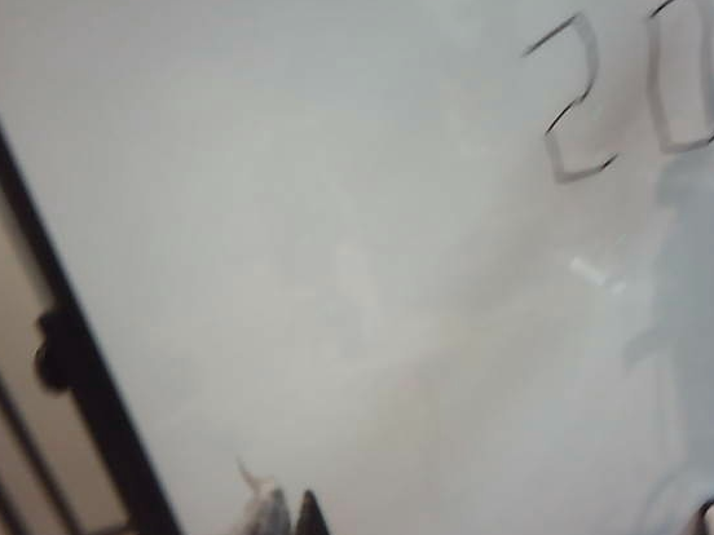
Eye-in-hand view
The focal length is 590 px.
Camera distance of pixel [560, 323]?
The camera is 23 inches from pixel [560, 323].
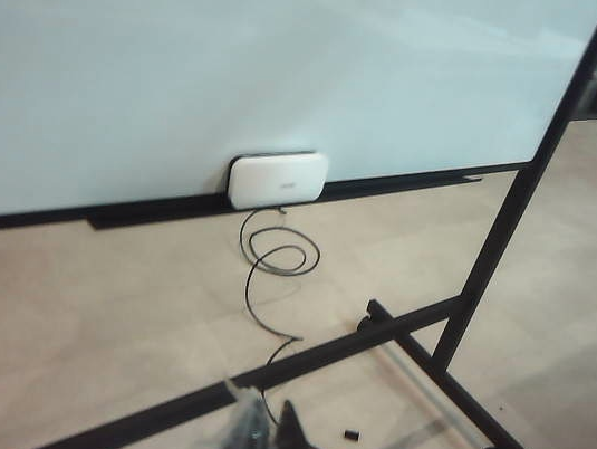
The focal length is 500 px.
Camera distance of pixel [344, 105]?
The camera is 25 inches from pixel [344, 105].
